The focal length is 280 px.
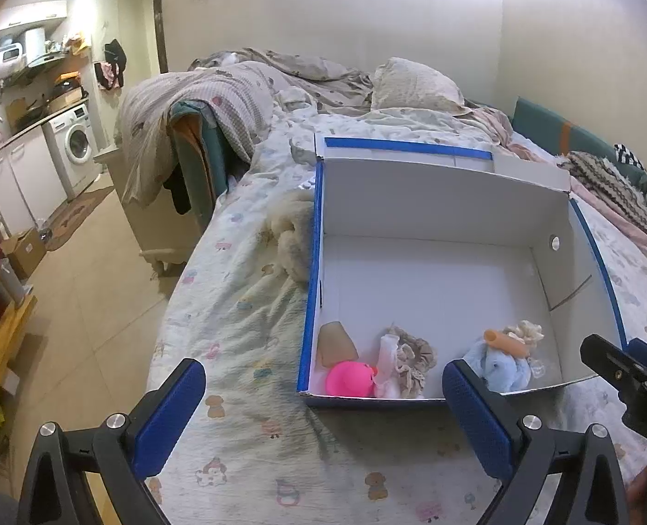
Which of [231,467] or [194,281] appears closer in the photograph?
[231,467]

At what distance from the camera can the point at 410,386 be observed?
0.779 feet

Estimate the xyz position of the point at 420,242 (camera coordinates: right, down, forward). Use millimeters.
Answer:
(130, -28, 367)

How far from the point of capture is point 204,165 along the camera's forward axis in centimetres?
50.2

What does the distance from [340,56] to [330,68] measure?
0.587 ft

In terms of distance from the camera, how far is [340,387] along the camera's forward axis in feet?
0.80

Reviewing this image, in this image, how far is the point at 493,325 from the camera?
297 mm

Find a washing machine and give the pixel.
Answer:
(75, 141)

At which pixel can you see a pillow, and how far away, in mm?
[412,86], 1007 mm

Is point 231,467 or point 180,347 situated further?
point 180,347

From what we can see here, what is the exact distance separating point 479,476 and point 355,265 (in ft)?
0.93

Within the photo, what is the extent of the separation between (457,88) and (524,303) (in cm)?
121.2

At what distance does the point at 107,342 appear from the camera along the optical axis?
0.81m

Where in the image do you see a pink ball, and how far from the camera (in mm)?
[349,380], 241 mm

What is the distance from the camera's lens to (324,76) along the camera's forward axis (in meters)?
1.27

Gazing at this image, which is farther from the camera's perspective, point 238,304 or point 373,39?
point 373,39

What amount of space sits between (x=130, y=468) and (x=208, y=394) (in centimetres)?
23.6

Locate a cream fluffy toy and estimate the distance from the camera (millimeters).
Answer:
(291, 236), 354 millimeters

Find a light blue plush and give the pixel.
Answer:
(502,371)

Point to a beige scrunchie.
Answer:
[407, 359]

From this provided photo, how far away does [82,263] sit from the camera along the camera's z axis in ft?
3.74

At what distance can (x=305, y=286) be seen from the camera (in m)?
0.36

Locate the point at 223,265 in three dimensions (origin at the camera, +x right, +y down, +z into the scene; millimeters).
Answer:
(-139, 3, 378)
